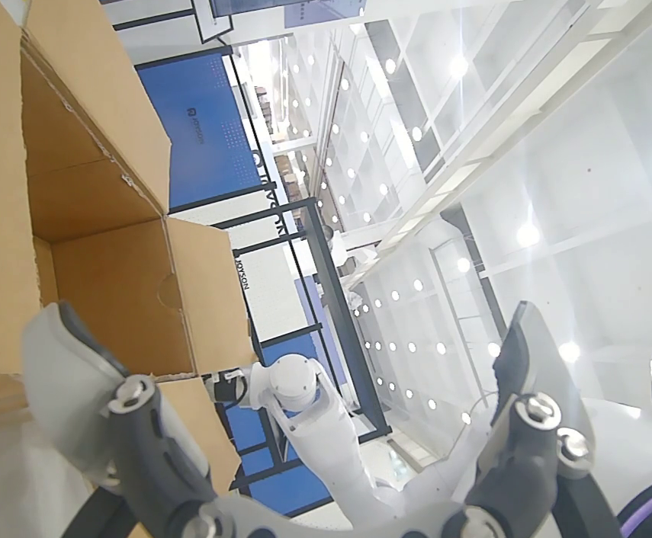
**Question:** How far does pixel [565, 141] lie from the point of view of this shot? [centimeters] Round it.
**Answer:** 508cm

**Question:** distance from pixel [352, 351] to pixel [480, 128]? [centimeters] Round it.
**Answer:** 485cm

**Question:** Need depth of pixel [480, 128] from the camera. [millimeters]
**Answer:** 4982mm

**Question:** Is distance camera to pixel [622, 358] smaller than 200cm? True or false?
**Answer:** false

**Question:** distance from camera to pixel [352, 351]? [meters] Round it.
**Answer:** 1.16m

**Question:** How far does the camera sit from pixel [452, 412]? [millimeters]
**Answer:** 6210mm

